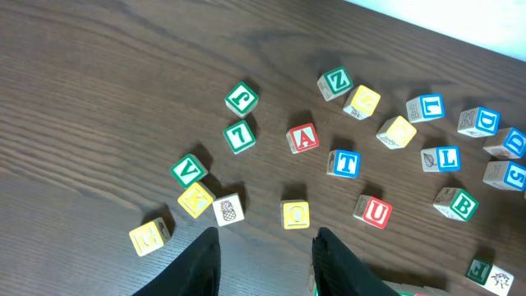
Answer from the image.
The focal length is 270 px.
Prompt: To separate the yellow cube seen at column 364, row 98 from the yellow-faced cube seen at column 198, row 197 by inserting the gripper between them, on which side of the yellow cube seen at column 364, row 98 does it enter in the image, left or right? Return JSON.
Response: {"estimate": "left"}

Prompt: In the camera image, is it false that the yellow cube seen at column 364, row 98 isn't on the yellow-faced cube seen at column 198, row 197's right? Return JSON.
Response: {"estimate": "yes"}

